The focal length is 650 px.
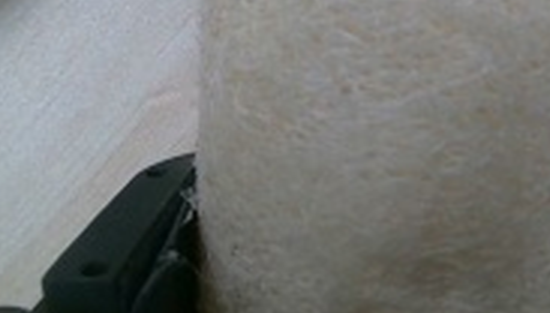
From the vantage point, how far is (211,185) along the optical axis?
0.256 ft

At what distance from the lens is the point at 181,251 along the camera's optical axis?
8.2 centimetres

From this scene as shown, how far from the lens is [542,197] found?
0.216 ft

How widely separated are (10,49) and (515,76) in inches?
4.95

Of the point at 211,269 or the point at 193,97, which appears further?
the point at 193,97

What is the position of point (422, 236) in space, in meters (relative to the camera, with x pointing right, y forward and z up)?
(0.015, 0.067, -0.008)

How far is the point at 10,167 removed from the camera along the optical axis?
0.161m

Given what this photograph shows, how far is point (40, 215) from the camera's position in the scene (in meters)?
0.164

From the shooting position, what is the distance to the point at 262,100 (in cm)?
7.1

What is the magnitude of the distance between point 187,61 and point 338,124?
3.79 inches

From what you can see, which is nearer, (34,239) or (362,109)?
(362,109)

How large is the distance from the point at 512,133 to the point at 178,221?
0.042 meters

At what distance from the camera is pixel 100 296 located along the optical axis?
0.221 feet

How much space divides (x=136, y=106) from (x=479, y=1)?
0.110 metres

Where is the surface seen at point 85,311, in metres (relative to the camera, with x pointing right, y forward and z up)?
(-0.019, 0.068, -0.015)

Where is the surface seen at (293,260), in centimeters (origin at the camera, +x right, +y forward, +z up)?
(0.2, 7.2, -1.1)

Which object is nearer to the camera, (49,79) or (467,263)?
(467,263)

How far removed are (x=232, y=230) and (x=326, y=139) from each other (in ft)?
0.054

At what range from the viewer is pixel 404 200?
66 mm

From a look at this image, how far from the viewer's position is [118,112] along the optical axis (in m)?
0.160
